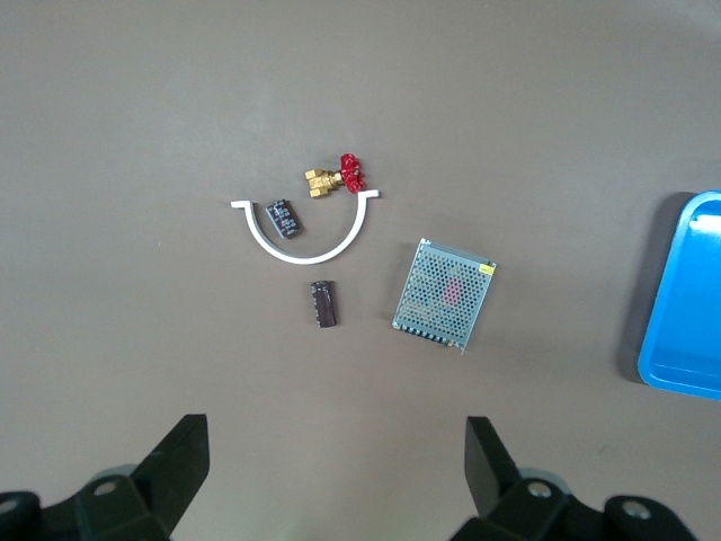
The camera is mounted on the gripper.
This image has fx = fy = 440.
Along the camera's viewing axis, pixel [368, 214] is 23.6 inches out.
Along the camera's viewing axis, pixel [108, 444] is 26.7 inches out.
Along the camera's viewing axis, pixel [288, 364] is 25.1 inches out.
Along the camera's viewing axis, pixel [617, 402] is 24.2 inches out.
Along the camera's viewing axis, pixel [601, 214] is 22.8 inches out.
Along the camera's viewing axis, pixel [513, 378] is 24.4 inches out.
